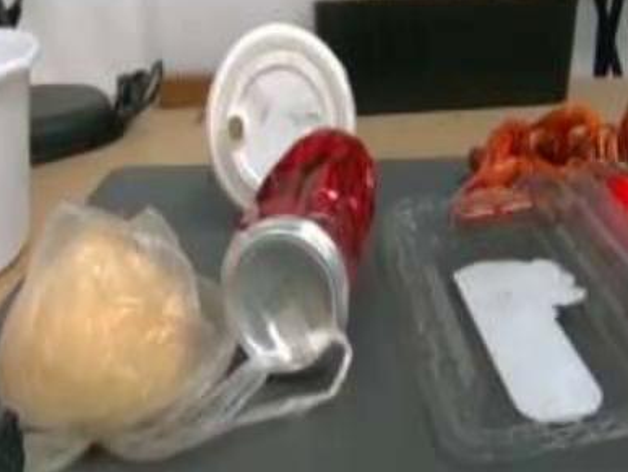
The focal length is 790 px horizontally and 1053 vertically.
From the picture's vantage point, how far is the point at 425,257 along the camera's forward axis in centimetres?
43.3

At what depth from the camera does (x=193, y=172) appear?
601 millimetres

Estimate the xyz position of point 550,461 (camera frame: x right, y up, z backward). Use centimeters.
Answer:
(8.5, -6.1, -28.4)

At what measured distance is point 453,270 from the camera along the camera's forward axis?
418 millimetres

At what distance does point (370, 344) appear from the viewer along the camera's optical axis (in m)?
0.36

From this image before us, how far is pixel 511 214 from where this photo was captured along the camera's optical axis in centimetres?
46.5

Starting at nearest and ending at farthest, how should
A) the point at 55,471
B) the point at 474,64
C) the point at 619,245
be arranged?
the point at 55,471 < the point at 619,245 < the point at 474,64

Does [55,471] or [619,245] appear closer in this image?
[55,471]

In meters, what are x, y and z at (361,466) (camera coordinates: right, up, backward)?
(0.017, -0.064, -0.287)

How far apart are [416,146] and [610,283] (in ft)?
0.90

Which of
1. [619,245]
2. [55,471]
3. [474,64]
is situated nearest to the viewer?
[55,471]

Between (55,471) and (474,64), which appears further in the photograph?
(474,64)

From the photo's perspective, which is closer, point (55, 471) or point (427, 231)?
point (55, 471)

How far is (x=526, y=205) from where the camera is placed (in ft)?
1.53

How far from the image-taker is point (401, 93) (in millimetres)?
728

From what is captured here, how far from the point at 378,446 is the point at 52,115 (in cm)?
46.0

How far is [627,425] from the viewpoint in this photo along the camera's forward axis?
0.29 metres

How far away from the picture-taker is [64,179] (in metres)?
0.61

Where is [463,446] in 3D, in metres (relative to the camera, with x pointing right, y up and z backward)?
(0.054, -0.058, -0.287)

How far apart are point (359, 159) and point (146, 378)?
18.3 cm

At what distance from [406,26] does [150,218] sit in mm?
434

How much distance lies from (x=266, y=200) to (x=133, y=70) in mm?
432

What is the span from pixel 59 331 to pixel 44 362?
0.40 inches
